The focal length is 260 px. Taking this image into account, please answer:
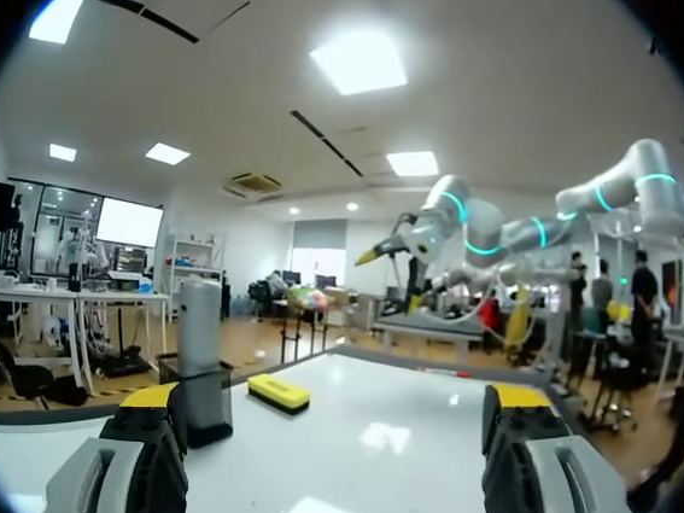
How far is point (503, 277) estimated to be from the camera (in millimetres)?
1270

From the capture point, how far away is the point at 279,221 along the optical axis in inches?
235.99

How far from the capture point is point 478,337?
1.291m

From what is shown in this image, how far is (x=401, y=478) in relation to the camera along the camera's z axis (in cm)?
19.5

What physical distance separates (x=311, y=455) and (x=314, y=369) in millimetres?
319

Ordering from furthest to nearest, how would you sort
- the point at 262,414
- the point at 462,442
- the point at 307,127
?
the point at 307,127 > the point at 262,414 > the point at 462,442

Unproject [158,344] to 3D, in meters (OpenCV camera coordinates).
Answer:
(-2.219, 1.014, 2.368)

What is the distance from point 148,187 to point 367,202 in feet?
14.771

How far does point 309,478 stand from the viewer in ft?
0.622

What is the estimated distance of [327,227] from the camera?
5701 millimetres

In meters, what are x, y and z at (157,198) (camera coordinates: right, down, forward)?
(-3.771, -1.285, 4.175)

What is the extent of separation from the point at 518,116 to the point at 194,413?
292.0 centimetres

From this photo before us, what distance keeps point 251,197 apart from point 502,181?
459.7 centimetres

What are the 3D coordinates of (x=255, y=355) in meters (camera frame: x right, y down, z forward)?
(-1.039, 1.168, 2.762)

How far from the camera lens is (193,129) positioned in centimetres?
248.2

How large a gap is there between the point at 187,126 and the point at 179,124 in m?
0.117

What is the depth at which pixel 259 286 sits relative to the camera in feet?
17.070

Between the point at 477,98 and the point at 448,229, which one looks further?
the point at 477,98

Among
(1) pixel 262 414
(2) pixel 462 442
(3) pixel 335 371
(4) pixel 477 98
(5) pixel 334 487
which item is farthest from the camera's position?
(4) pixel 477 98

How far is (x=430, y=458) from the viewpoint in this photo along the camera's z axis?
0.758 ft

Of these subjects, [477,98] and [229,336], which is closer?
[477,98]

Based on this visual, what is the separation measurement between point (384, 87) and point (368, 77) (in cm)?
27.1

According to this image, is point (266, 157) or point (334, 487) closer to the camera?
point (334, 487)
